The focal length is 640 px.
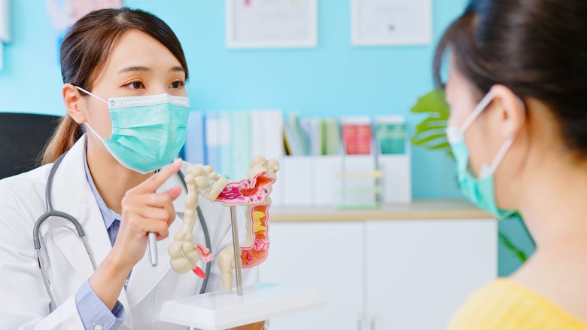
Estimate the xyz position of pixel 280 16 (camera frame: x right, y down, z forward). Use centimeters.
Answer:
(-5, -62, 269)

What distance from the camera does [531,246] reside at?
2.74m

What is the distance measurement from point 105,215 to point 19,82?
157 cm

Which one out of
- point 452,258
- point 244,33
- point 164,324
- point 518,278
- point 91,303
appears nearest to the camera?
point 518,278

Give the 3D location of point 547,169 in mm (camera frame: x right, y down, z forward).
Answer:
(314, 5, 795)

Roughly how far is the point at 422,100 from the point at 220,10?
941 millimetres

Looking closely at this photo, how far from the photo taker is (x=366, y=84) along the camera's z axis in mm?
2711

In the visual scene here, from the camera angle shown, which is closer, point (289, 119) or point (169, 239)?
point (169, 239)

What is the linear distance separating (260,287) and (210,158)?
1.36 meters

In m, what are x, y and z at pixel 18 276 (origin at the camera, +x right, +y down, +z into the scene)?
(-0.51, 0.21, 1.19)

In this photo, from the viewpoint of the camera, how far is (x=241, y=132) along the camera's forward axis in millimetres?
2490

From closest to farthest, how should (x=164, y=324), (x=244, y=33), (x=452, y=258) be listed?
(x=164, y=324)
(x=452, y=258)
(x=244, y=33)

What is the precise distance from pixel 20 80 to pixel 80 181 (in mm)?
1547

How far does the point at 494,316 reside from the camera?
27.5 inches

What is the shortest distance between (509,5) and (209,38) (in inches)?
81.4

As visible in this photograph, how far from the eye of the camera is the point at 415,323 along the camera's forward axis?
7.36ft

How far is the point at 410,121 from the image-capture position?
2713mm

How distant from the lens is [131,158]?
1.35 metres

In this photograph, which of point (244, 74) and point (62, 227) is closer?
point (62, 227)

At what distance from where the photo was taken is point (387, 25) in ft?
8.81

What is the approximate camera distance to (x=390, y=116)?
2.62 metres

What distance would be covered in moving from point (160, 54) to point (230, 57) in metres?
1.40
